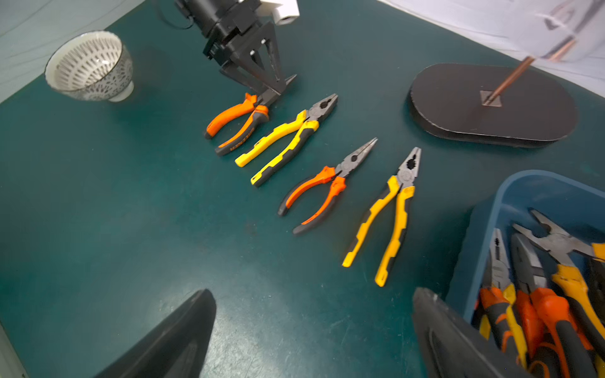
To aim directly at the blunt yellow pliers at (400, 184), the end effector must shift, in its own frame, down.
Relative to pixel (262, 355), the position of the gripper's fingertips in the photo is higher.
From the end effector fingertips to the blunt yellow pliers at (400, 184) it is 22.2 cm.
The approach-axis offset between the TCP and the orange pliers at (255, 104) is 29.5 cm.
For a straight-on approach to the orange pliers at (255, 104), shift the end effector 9.2 cm left and 4.4 cm up.
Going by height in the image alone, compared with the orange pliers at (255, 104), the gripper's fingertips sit lower.
